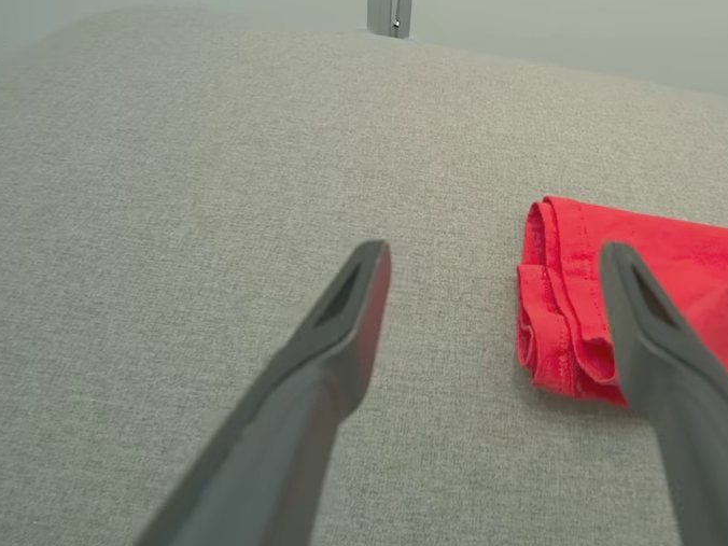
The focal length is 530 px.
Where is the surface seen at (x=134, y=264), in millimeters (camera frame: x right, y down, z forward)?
(-105, -5, 271)

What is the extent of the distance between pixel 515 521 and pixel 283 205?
0.19 metres

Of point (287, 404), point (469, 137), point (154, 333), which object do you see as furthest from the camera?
point (469, 137)

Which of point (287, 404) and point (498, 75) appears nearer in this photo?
point (287, 404)

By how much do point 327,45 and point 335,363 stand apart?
1.383ft

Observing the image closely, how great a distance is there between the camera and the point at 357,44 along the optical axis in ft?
1.49

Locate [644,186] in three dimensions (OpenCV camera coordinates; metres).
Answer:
(0.177, -0.054, 0.303)

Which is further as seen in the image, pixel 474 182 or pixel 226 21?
pixel 226 21

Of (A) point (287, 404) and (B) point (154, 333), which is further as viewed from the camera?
(B) point (154, 333)

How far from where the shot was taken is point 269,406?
76mm

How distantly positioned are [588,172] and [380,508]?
0.23 m

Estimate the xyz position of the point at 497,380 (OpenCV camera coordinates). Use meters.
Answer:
(0.058, 0.047, 0.227)

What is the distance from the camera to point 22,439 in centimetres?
22.6

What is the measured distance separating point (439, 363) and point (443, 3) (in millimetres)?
655

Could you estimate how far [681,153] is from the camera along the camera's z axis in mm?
334

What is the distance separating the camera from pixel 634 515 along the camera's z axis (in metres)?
0.20

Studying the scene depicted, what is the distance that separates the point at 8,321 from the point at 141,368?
65mm

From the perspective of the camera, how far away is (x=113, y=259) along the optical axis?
10.77 inches

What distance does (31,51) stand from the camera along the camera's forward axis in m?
0.43

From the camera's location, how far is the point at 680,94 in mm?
433

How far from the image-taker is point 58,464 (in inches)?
8.69

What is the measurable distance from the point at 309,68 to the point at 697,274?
31.0 centimetres

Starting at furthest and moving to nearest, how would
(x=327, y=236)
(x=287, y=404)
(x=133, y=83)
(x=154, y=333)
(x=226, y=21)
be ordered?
(x=226, y=21) > (x=133, y=83) > (x=327, y=236) > (x=154, y=333) > (x=287, y=404)
